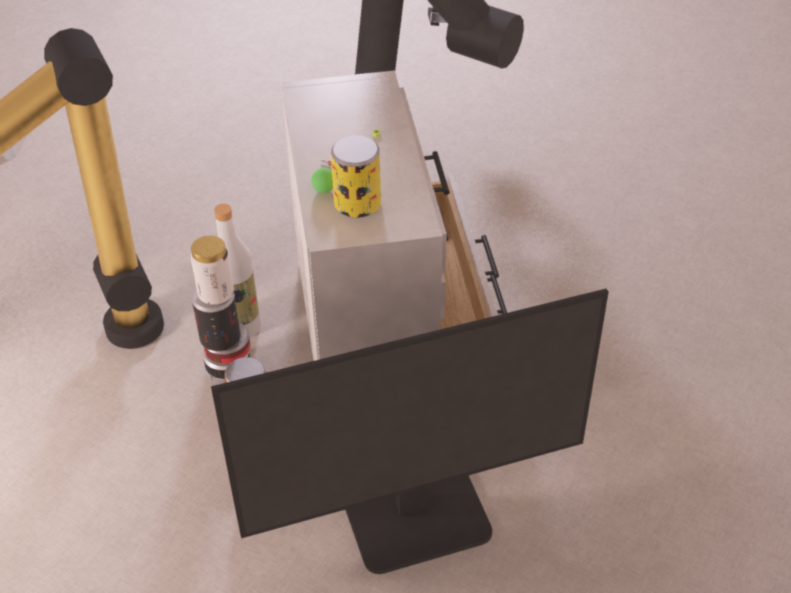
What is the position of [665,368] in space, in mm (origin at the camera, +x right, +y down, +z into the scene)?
(505, 135, 2128)

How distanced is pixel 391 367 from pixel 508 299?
0.698 metres

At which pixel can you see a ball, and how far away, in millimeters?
(322, 180), 1788 millimeters

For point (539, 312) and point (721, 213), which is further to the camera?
point (721, 213)

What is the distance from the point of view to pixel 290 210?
2460 millimetres

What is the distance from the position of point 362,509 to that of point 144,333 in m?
0.572

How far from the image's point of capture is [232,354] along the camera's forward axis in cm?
203.9

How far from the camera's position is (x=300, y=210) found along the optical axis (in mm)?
1788

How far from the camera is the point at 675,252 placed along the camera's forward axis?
2.351 meters

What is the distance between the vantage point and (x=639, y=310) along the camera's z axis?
7.335 ft

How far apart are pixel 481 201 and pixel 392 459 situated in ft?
2.842

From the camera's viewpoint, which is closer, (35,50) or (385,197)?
(385,197)

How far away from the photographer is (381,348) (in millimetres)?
1574

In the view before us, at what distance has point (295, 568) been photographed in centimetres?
183.9

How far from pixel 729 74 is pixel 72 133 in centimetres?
166.3

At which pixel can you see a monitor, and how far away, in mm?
(410, 428), 1720 mm

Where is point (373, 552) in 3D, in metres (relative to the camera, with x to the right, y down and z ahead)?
(-0.036, 0.415, 1.846)

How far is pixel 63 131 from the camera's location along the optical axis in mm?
2669

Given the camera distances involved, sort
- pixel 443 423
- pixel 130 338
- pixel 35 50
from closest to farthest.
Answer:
1. pixel 443 423
2. pixel 130 338
3. pixel 35 50
